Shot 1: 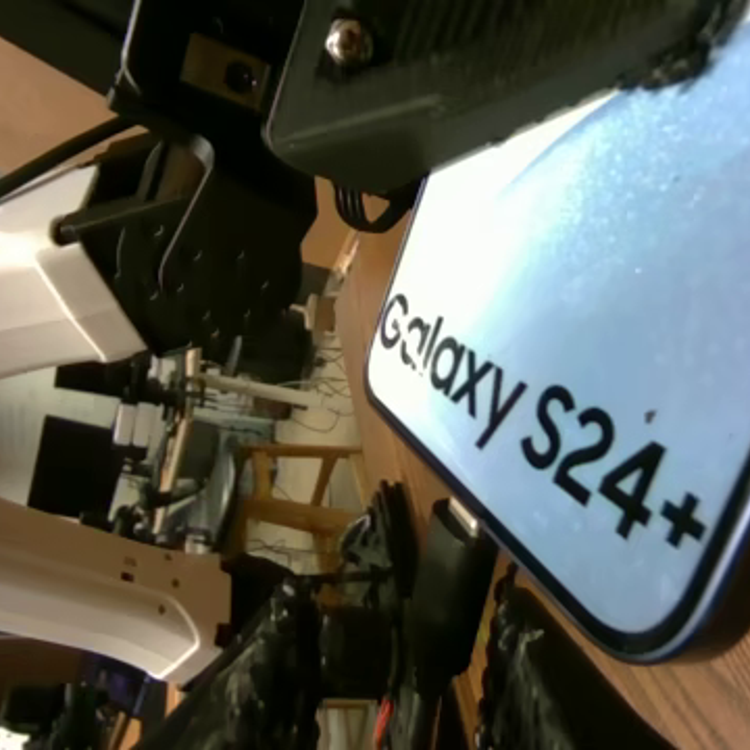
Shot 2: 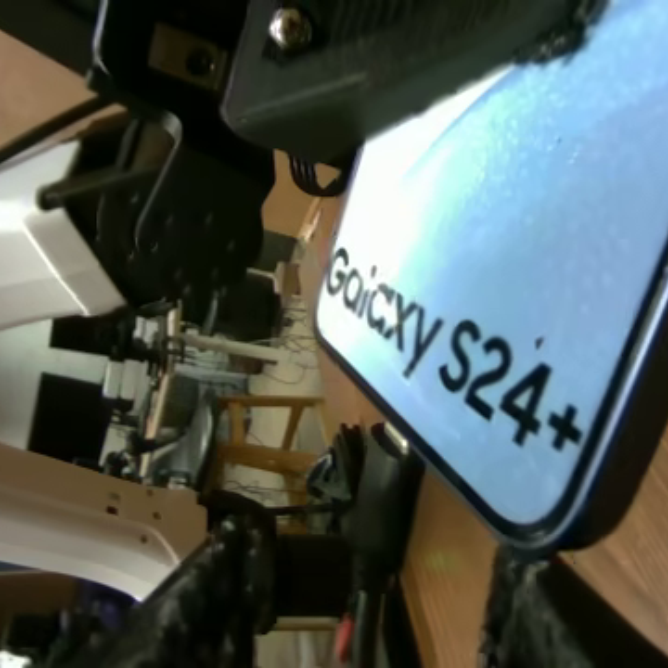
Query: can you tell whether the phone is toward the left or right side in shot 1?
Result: Right.
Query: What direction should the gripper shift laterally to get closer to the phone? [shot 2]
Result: Right.
